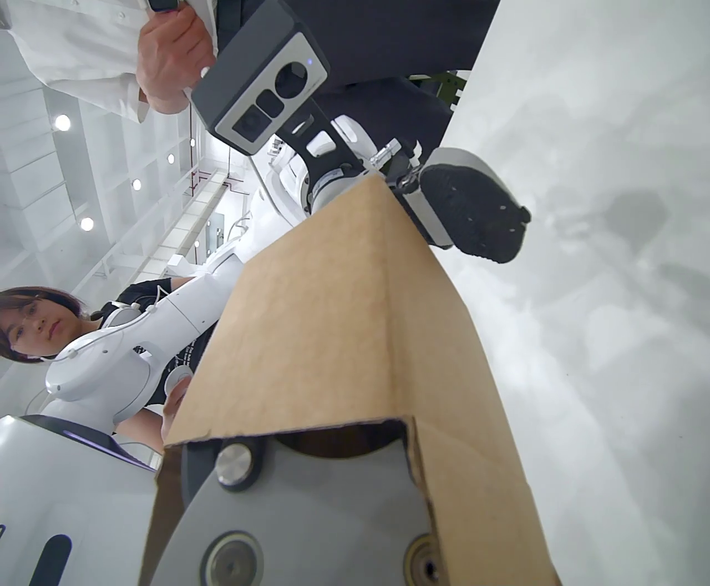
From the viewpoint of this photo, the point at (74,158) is 133 in away.
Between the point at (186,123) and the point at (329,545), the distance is 260 in.
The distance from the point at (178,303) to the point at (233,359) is 17 in.
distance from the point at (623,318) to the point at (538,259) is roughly 4 in
